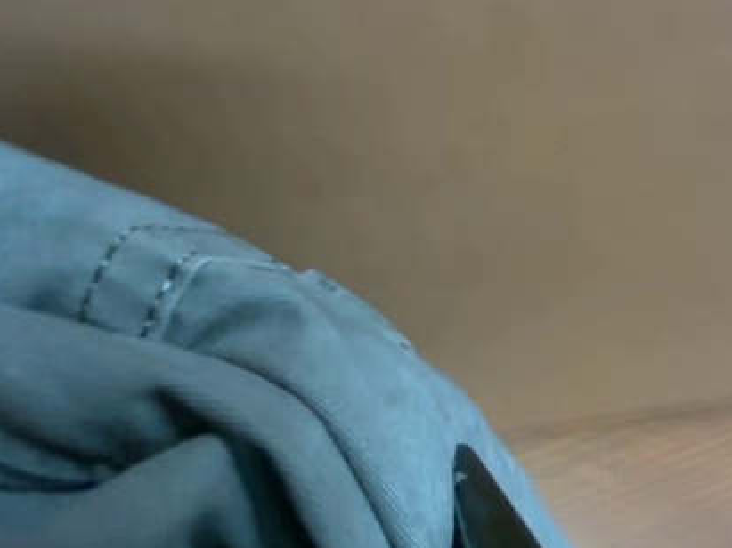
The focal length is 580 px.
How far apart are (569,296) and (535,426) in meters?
0.172

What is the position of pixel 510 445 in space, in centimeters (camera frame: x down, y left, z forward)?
(12.3, -10.4, 40.8)

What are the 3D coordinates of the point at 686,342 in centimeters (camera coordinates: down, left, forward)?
(4.1, -19.3, 33.2)

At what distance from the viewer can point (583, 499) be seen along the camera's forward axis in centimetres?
39.1

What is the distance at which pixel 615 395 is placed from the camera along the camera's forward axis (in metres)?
0.383

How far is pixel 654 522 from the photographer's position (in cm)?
38.9

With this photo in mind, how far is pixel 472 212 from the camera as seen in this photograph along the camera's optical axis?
0.193 meters

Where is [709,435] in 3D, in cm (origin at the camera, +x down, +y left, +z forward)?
(13.0, -27.8, 44.5)

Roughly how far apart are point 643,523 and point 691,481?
62 mm

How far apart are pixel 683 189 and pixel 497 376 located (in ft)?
0.465

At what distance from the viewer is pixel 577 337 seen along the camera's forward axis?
292 mm

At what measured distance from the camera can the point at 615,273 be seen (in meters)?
0.247

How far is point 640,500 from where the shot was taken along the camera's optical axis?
1.305 feet

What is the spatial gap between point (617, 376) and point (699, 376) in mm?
89

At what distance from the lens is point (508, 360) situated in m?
0.298

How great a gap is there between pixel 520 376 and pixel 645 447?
18.5 centimetres

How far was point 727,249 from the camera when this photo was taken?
0.252 meters

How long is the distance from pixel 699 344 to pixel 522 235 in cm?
20.6
